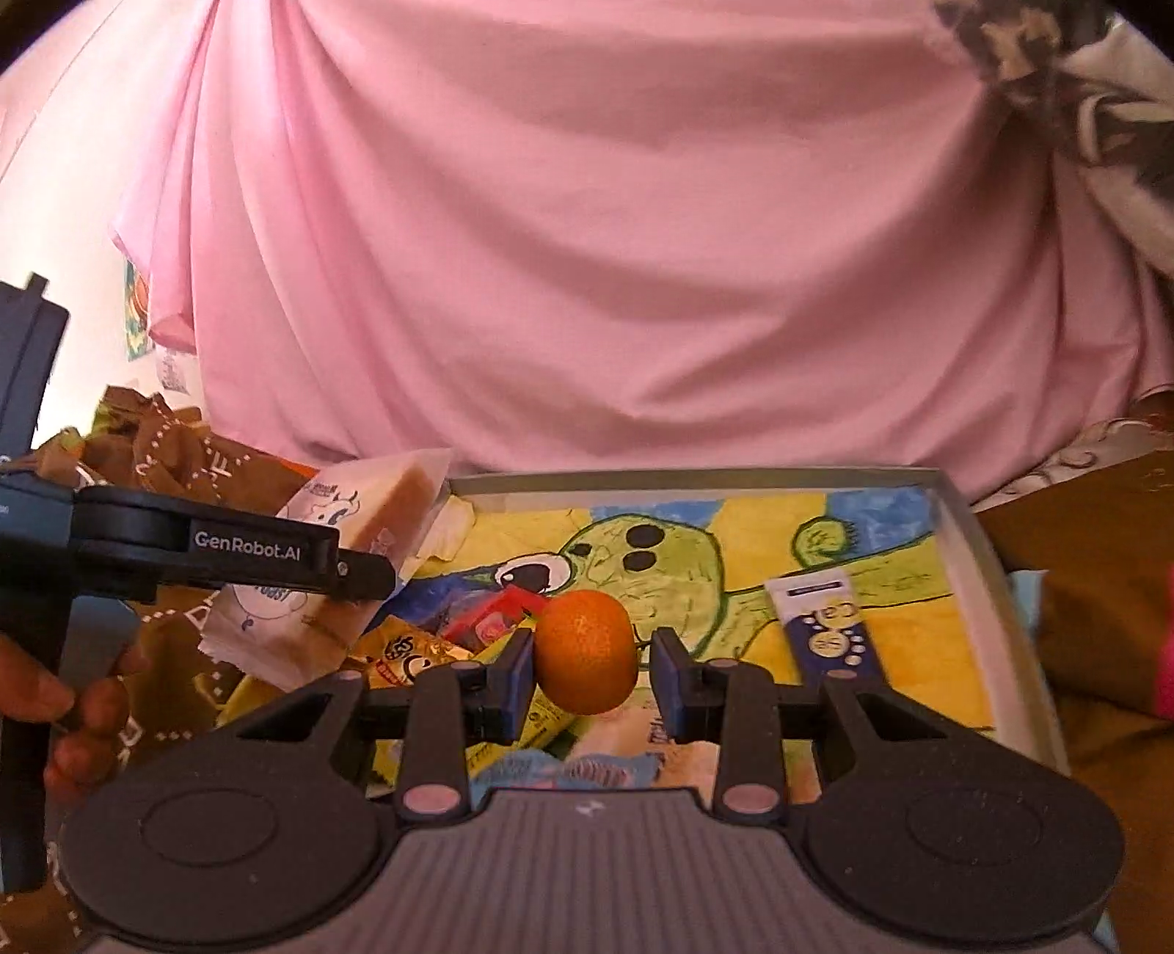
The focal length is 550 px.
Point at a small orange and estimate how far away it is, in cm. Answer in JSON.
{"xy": [588, 650], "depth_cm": 13.0}
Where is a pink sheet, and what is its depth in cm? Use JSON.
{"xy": [588, 257], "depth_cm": 33.7}
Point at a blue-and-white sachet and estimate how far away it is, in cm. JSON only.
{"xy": [826, 624], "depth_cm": 22.9}
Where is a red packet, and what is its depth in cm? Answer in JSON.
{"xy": [492, 621], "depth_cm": 28.0}
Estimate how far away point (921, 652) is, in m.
0.210
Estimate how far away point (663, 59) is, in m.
0.290
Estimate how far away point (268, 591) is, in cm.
20.1
